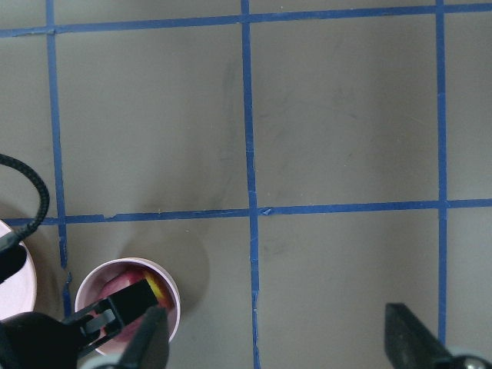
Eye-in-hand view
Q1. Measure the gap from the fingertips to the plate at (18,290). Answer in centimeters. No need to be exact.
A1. 43 centimeters away.

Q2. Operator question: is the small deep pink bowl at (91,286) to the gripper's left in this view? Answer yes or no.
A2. yes

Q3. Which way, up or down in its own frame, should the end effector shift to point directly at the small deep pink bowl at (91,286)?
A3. Shift down.

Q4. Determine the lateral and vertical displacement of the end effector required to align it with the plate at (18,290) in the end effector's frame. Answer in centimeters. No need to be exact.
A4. You'd move 31 centimeters to the left and 11 centimeters down.

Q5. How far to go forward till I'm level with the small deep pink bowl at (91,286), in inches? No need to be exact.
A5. Estimated 9 inches.

